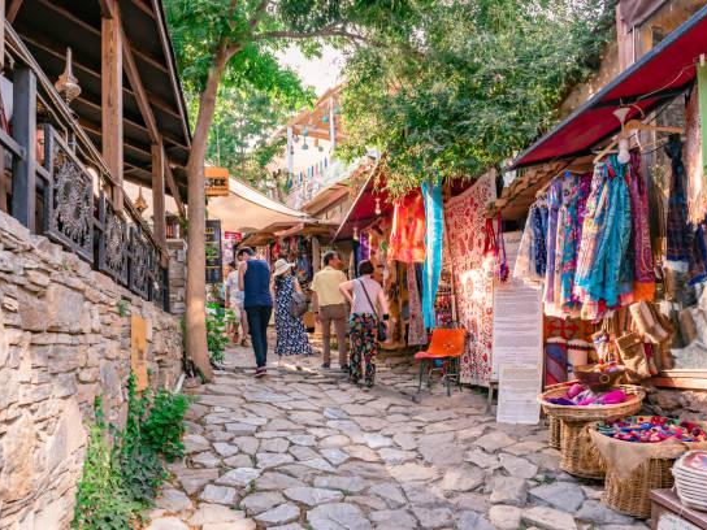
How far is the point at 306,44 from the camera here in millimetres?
10514

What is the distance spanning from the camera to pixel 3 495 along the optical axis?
7.91ft

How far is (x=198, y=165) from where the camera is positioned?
29.3ft

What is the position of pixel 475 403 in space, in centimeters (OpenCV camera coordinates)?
(151, 172, 772)

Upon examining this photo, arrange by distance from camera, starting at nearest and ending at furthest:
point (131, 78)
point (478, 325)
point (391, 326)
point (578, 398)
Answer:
point (578, 398), point (131, 78), point (478, 325), point (391, 326)

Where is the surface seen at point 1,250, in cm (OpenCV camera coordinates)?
(-140, -6, 248)

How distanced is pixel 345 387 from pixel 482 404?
208cm

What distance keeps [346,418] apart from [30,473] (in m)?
4.79

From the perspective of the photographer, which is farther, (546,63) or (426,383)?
(426,383)

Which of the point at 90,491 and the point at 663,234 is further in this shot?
the point at 663,234

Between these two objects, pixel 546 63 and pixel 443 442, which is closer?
pixel 443 442

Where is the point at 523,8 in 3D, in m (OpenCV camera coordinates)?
(2.35, -3.56, 8.65)

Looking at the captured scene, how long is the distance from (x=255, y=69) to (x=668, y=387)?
312 inches

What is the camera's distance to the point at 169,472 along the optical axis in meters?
5.16

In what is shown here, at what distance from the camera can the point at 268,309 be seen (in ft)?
30.7

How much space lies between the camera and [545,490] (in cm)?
489

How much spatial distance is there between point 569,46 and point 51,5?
581 centimetres

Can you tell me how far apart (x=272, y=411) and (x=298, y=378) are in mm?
1966

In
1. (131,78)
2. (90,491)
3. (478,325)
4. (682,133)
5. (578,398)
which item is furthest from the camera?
(478,325)

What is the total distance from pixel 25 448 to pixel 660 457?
3869 millimetres

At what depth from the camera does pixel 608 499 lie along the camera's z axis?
4516 millimetres

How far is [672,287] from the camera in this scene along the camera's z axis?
17.5ft

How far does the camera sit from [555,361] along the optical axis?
274 inches
